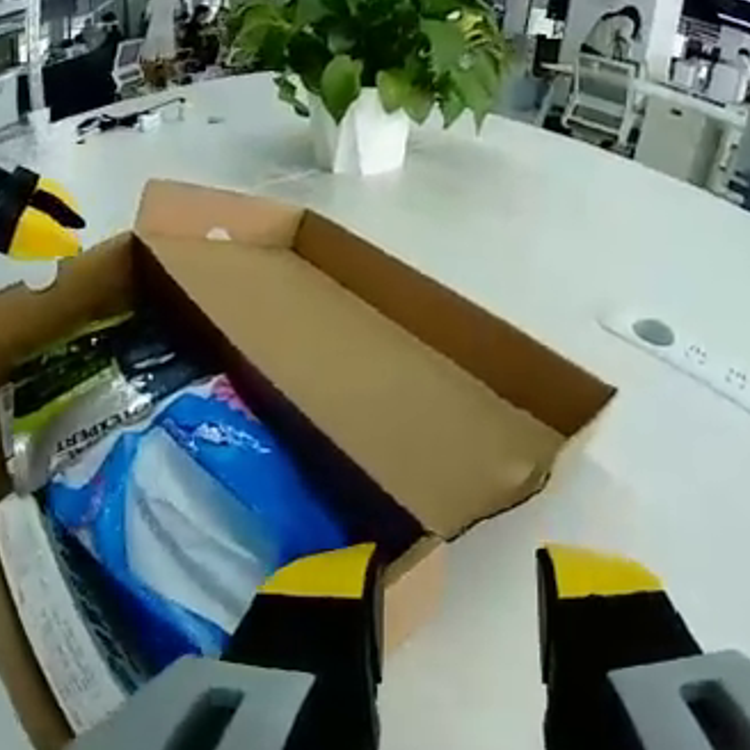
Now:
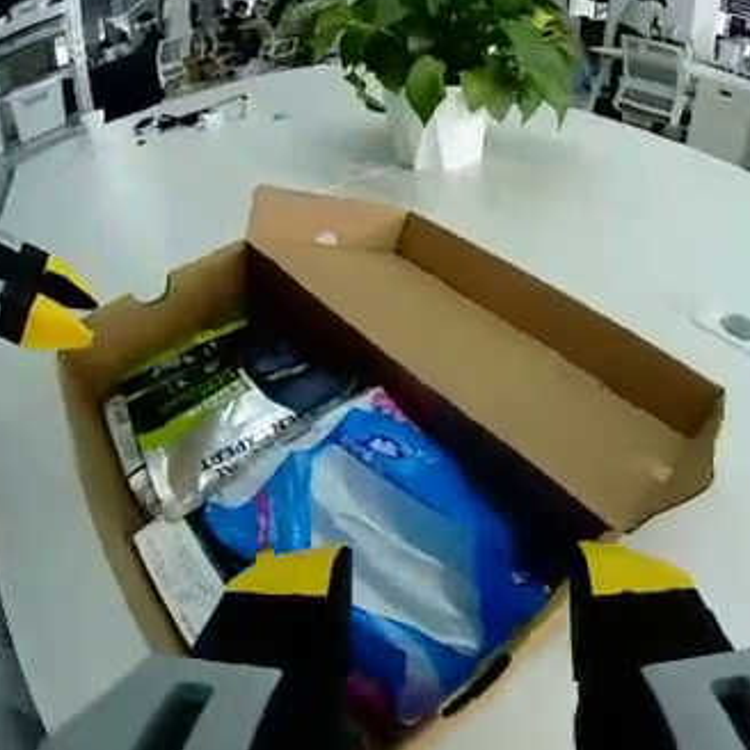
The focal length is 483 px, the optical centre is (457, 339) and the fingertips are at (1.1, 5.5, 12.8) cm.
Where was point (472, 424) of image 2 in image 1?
[298, 412]
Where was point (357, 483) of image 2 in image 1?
[175, 467]
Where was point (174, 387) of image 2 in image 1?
[55, 374]
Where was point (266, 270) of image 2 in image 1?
[147, 262]
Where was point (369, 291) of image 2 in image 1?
[247, 286]
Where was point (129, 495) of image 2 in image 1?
[4, 476]
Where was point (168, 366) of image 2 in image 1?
[54, 355]
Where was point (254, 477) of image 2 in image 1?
[93, 458]
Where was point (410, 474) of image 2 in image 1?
[226, 461]
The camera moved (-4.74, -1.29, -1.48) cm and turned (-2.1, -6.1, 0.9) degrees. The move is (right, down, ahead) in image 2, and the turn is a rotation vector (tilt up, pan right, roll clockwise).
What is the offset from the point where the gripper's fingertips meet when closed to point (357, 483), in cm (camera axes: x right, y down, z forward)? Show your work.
Match in image 1: (175, 467)
Lens distortion: too large to triangulate
Depth by eye ≈ 17.6 cm
Right of the camera ≈ -3.8 cm
Down from the camera ≈ 5.5 cm
From the fingertips = (right, down, depth) - fingertips = (-3.8, 5.5, 17.6) - (1.1, 5.5, 12.8) = (-4.9, 0.0, 4.8) cm
Is that point where the fingertips would close? no
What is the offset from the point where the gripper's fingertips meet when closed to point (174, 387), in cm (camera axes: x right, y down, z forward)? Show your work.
Match in image 1: (55, 374)
Lens distortion: too large to triangulate
Depth by eye ≈ 26.5 cm
Right of the camera ≈ -17.7 cm
Down from the camera ≈ 3.0 cm
From the fingertips = (right, down, depth) - fingertips = (-17.7, 3.0, 26.5) - (1.1, 5.5, 12.8) = (-18.8, -2.5, 13.7) cm
Is that point where the fingertips would close? no
